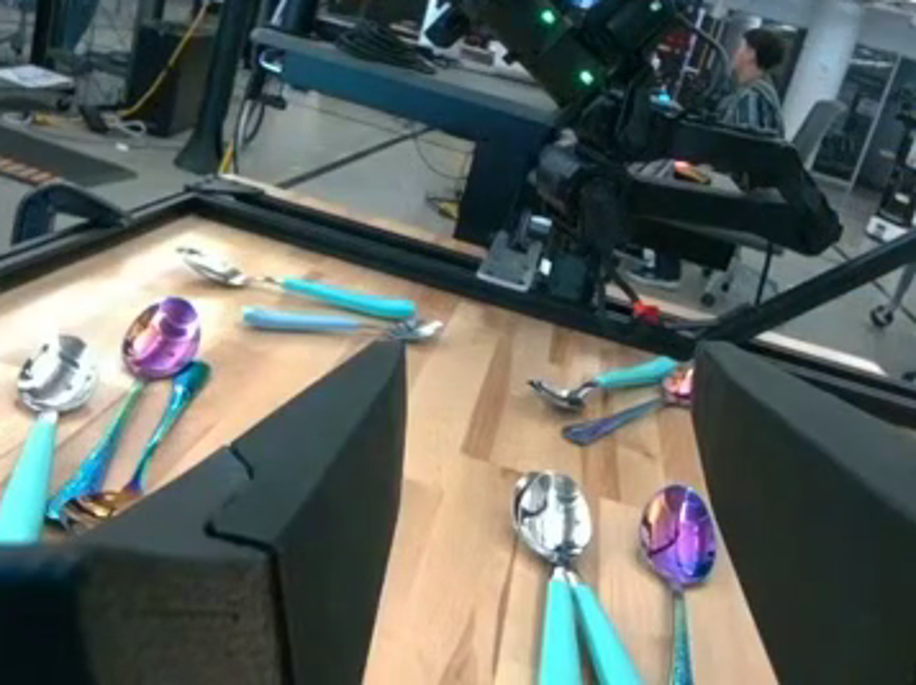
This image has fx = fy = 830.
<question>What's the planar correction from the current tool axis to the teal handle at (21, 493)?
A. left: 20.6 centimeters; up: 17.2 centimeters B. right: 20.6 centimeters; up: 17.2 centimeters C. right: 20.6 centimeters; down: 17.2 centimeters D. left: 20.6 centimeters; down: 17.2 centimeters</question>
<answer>D</answer>
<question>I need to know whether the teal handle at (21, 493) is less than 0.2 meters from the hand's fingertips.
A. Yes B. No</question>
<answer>B</answer>
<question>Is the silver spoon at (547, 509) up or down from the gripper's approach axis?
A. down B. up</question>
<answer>A</answer>
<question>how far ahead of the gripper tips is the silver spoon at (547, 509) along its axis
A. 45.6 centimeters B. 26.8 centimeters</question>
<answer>B</answer>
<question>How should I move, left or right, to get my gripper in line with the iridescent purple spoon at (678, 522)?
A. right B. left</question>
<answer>A</answer>
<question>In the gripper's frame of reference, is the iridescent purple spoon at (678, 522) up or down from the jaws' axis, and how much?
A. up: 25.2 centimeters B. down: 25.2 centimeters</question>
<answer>B</answer>
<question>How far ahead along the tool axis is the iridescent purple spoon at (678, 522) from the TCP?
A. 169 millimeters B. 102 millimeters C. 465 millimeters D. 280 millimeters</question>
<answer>D</answer>
